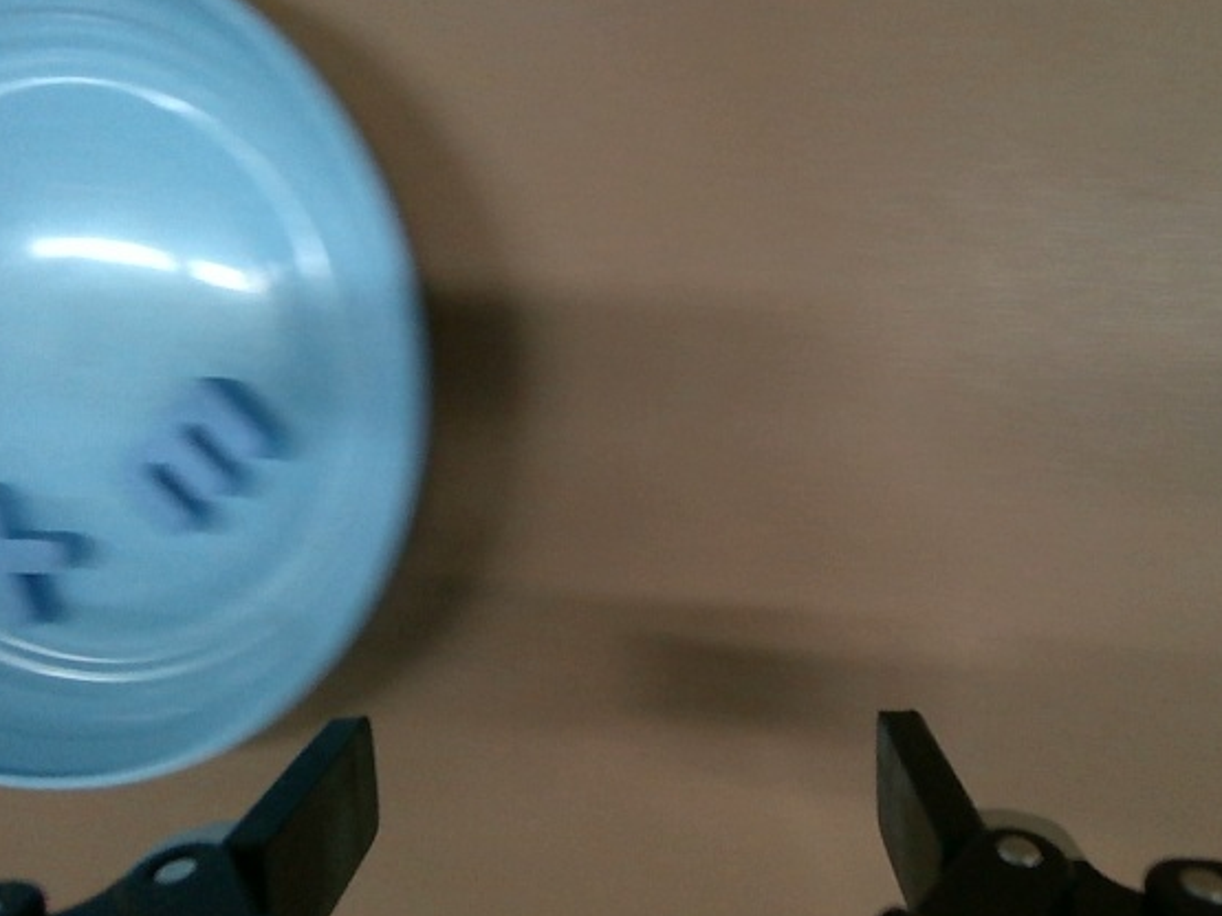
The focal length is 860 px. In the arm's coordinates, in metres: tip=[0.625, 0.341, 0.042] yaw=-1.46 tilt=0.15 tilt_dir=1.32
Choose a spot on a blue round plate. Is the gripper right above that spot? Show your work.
Blue round plate: at (203, 366)
Where the gripper would land: (662, 653)
Gap right in the picture ≈ -0.116 m
Gap up in the picture ≈ 0.071 m
Picture right, in the arm's axes = (cos(yaw), sin(yaw)) = (cos(-1.46), sin(-1.46)) = (0.111, -0.994)
Picture up, in the arm's axes = (-sin(yaw), cos(yaw)) = (0.994, 0.111)
Move = gap right × picture right + gap up × picture up = -0.116 × (0.111, -0.994) + 0.071 × (0.994, 0.111) = (0.058, 0.123) m
New position = tip + move = (0.625, 0.341) + (0.058, 0.123) = (0.683, 0.464) m
Distance to move = √(0.058² + 0.123²) = 0.136 m
Lined up (within 0.02 m)? 0.136 ≥ 0.02, so no
